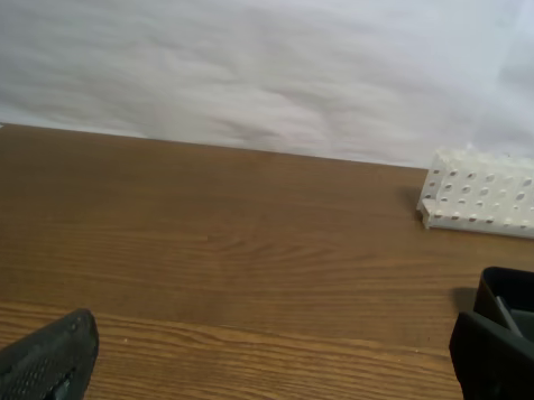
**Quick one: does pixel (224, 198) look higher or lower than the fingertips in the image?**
In the image, pixel (224, 198) appears higher than the fingertips.

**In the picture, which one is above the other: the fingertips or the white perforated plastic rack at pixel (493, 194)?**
The white perforated plastic rack at pixel (493, 194) appears above the fingertips in the picture.

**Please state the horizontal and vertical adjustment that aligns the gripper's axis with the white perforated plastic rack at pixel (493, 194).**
The sideways and vertical offset from the gripper's axis to the white perforated plastic rack at pixel (493, 194) is 26.2 cm to the right and 11.7 cm down.

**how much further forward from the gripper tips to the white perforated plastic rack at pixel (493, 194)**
The white perforated plastic rack at pixel (493, 194) is 33.8 cm ahead.

